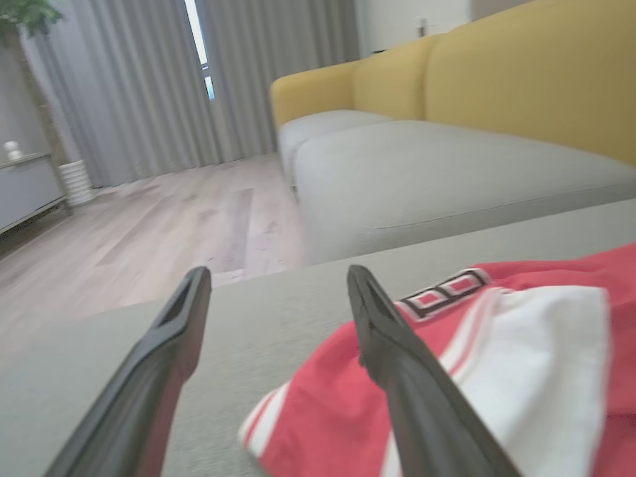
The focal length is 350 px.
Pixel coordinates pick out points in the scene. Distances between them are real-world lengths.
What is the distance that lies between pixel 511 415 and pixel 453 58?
4.600 ft

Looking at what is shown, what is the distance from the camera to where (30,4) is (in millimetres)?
2164

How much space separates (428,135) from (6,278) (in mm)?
1933

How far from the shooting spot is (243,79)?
3.298 meters

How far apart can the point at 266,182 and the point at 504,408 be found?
7.628 feet

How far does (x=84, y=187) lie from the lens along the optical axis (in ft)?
8.958

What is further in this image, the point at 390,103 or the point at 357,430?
the point at 390,103

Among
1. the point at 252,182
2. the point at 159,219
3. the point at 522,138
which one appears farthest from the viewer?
the point at 252,182

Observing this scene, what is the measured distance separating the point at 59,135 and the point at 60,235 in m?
1.151

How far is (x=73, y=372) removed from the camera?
28.2cm

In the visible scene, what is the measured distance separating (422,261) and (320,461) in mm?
245

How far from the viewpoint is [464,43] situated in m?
1.217

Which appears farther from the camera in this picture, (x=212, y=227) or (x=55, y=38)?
(x=55, y=38)

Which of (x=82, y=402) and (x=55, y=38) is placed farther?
(x=55, y=38)

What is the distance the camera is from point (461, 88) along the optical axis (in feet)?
4.172

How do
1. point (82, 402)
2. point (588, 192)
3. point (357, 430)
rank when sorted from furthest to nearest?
point (588, 192) > point (82, 402) > point (357, 430)

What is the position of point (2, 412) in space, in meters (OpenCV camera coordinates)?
(-0.263, 0.147, 0.248)

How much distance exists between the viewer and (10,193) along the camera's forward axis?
73.45 inches

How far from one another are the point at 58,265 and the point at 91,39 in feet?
8.385

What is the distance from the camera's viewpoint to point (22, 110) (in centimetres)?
252.2

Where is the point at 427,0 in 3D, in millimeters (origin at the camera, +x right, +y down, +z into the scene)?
(602, -1315, 1990)

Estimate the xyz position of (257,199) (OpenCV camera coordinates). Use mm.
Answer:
(-362, -231, 2032)

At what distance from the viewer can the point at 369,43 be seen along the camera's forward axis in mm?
3091
